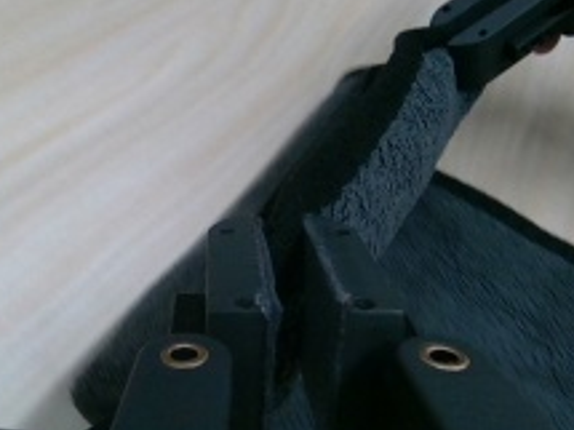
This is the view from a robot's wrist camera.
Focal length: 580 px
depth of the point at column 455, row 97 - 8.4 in
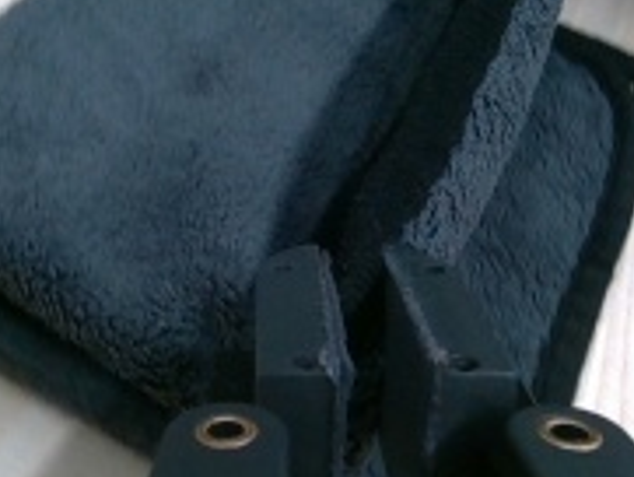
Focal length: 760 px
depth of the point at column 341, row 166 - 7.3 in
